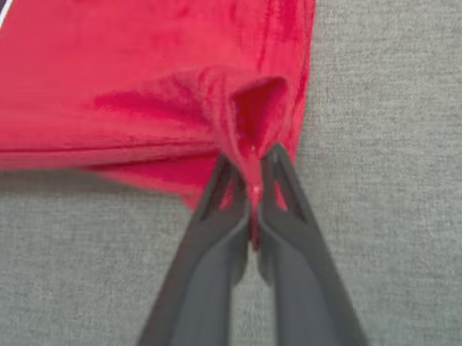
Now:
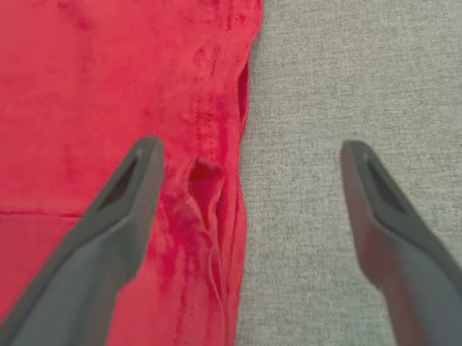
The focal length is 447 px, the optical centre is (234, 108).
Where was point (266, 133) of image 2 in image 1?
out of view
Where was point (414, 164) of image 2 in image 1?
out of view
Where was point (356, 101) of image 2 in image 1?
out of view
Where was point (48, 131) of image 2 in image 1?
out of view
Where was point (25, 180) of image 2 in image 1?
out of view
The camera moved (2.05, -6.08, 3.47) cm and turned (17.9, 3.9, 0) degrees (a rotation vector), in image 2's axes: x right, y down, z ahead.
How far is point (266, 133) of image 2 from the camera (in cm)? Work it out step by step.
Match in image 1: out of view, so can't triangulate
Depth by eye ≈ 18.6 cm
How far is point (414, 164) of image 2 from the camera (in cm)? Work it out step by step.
Match in image 1: out of view, so can't triangulate
Depth by eye ≈ 16.5 cm
